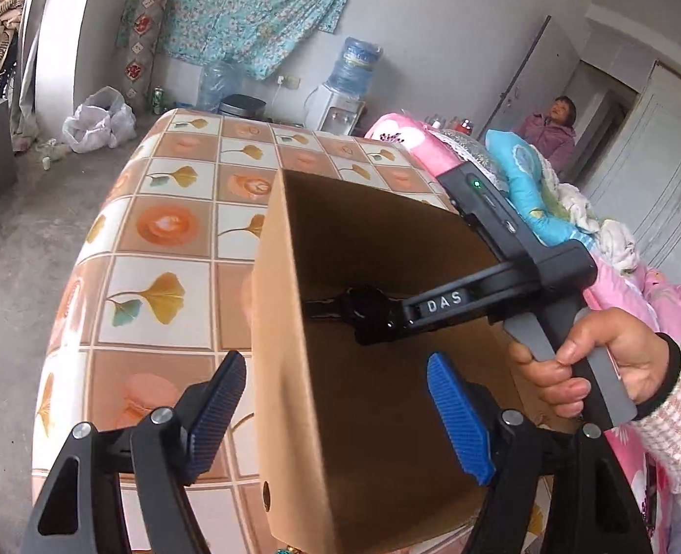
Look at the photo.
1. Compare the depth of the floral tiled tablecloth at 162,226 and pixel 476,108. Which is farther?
Pixel 476,108, by depth.
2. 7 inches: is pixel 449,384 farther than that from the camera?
No.
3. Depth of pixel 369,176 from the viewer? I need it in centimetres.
Its depth is about 51.7 centimetres.
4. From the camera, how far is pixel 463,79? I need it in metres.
Looks like 1.841 metres.
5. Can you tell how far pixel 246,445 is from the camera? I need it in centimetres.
It's 16.6 centimetres away.
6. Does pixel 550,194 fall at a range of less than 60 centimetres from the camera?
No.
